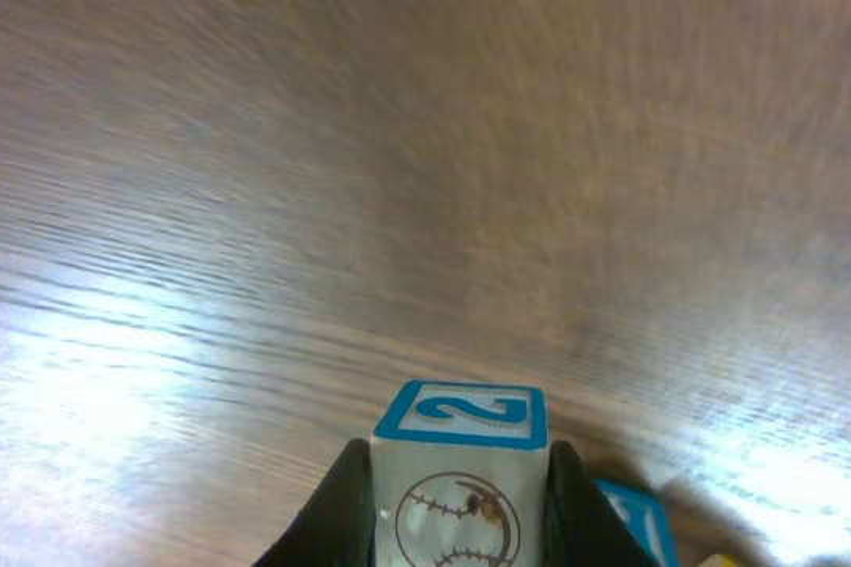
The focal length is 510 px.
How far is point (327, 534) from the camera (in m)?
0.06
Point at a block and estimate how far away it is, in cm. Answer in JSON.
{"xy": [457, 446], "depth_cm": 8.3}
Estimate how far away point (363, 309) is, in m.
0.14
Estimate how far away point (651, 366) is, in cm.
13.6
